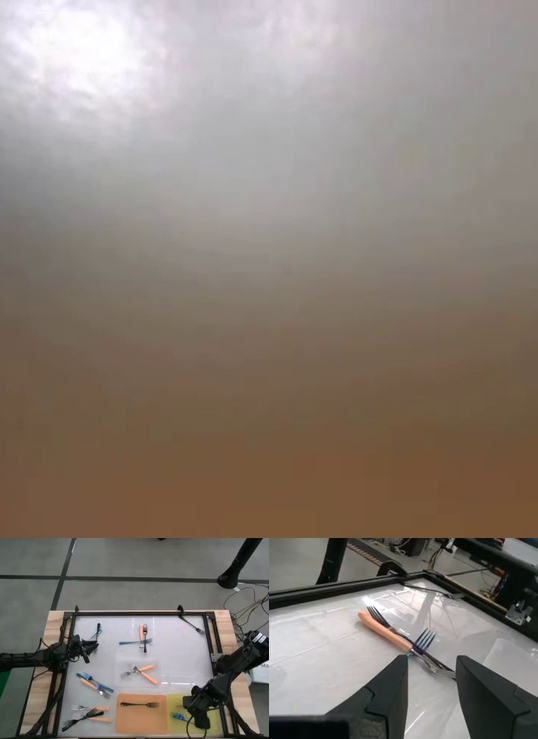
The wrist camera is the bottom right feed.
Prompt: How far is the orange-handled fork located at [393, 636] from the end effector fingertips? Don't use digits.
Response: thirty centimetres

